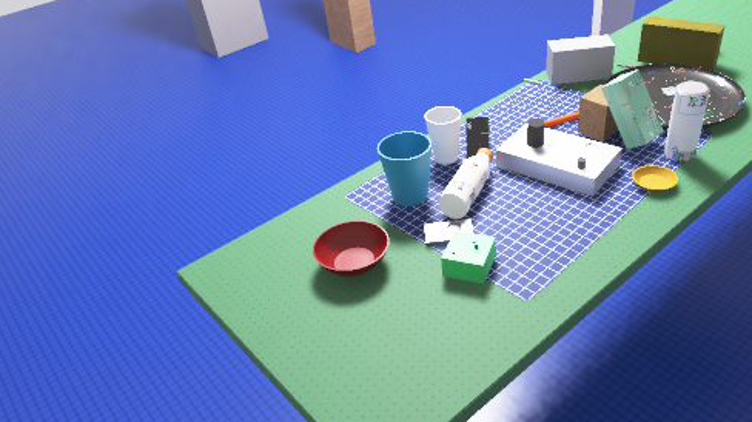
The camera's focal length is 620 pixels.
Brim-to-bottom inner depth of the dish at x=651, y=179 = 1.0 cm
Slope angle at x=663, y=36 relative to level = 90°
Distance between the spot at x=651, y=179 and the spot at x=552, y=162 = 17.0 cm
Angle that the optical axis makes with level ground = 36°
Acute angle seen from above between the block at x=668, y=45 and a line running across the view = 36°
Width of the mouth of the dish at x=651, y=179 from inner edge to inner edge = 6.7 cm
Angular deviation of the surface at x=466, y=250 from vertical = 89°
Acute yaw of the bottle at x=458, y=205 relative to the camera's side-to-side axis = 63°
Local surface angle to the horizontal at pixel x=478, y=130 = 48°
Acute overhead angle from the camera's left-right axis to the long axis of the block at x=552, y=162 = 40°
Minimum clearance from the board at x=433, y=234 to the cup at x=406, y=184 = 6.3 cm
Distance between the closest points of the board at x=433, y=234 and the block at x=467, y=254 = 1.1 cm
